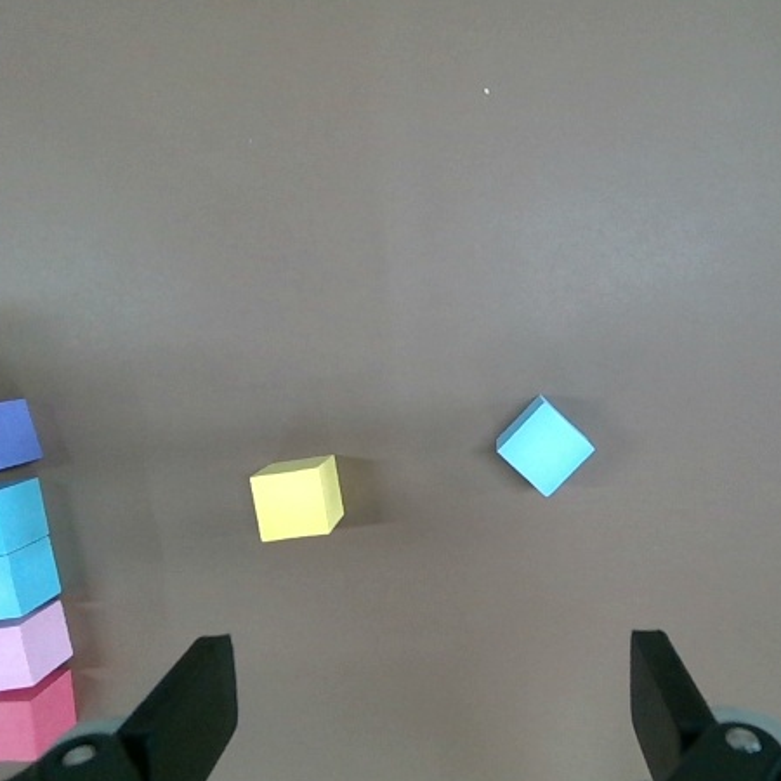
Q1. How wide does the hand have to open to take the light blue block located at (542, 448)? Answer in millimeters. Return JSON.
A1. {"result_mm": 67}

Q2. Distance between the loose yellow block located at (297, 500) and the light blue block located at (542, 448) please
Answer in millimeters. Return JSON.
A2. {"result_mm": 218}

